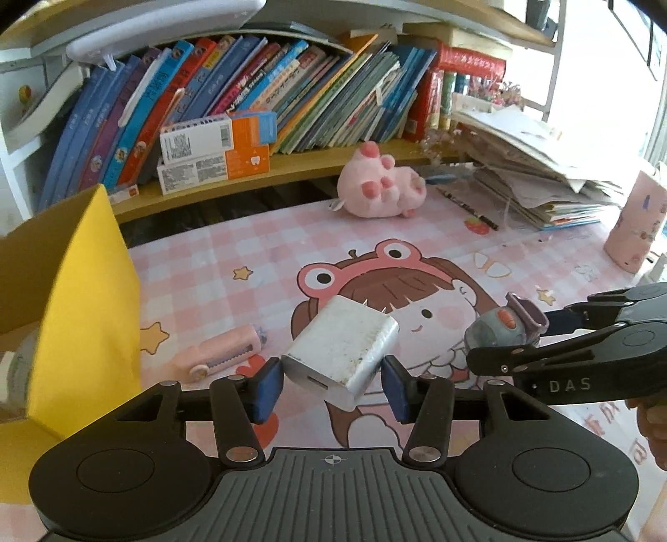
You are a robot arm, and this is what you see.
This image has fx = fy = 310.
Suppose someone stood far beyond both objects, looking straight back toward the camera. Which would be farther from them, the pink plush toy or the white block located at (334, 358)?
the white block
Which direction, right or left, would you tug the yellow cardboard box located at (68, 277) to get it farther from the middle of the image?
left
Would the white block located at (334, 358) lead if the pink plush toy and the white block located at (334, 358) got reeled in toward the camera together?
yes
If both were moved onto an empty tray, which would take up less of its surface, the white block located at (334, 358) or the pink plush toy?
the white block
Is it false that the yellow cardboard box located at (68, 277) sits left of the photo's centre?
no
